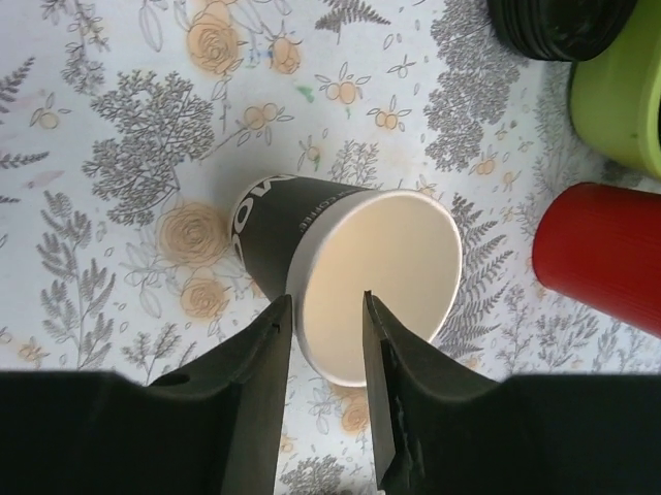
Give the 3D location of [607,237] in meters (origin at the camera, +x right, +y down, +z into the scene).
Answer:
(0.210, -0.011, 0.305)

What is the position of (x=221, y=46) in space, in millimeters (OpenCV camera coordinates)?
(-59, -110, 216)

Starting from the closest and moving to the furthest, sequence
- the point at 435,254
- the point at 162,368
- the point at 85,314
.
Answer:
the point at 435,254, the point at 85,314, the point at 162,368

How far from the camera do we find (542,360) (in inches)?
16.60

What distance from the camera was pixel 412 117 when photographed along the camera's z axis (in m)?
0.27

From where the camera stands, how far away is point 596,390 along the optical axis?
33mm

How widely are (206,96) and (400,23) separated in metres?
0.13

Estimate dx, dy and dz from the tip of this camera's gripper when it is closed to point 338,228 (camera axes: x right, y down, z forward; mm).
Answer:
(4, -27, -5)

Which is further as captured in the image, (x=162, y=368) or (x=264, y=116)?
(x=162, y=368)

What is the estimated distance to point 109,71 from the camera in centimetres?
20.0

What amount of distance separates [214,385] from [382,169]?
9.00 inches

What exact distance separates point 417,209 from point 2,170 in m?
0.20

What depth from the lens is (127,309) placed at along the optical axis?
0.784 feet

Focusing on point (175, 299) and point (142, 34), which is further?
point (175, 299)

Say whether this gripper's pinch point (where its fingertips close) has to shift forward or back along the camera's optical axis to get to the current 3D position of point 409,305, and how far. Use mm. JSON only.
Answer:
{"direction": "forward", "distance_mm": 43}

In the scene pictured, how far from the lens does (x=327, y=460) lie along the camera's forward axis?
1.125 ft

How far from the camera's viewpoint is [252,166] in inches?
9.54

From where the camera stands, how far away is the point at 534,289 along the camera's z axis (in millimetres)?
381

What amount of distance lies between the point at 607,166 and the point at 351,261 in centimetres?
31.1

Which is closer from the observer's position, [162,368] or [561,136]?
[162,368]

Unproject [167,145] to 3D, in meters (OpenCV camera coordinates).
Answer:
(-0.089, -0.058, 0.221)

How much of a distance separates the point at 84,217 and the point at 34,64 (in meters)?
0.07

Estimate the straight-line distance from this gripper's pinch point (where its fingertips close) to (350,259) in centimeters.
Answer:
5.0

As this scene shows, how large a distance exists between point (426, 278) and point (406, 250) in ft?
0.06

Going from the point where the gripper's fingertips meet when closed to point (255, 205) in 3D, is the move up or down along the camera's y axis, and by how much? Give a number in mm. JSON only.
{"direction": "up", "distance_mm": 43}

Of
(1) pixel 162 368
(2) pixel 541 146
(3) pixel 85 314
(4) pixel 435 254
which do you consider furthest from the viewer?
(2) pixel 541 146

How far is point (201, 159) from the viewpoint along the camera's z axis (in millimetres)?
230
